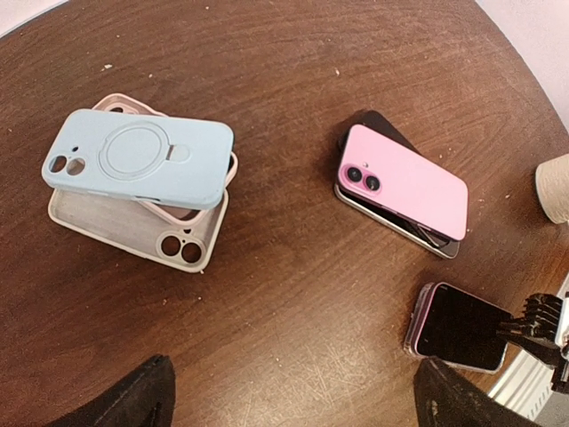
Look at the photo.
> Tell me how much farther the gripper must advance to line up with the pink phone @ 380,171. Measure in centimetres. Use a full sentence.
Only counting the approach direction, the pink phone @ 380,171 is forward of the fingertip plane by 18.9 cm.
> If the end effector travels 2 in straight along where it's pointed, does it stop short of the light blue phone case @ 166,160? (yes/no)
yes
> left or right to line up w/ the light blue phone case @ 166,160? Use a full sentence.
Aligning the TCP with the light blue phone case @ 166,160 requires a shift to the left.
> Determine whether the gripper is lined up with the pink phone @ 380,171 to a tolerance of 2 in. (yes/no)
no
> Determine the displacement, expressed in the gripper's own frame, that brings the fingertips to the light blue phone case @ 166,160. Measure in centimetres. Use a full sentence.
You'd move 9.4 cm to the left, 4.5 cm up and 13.9 cm forward.
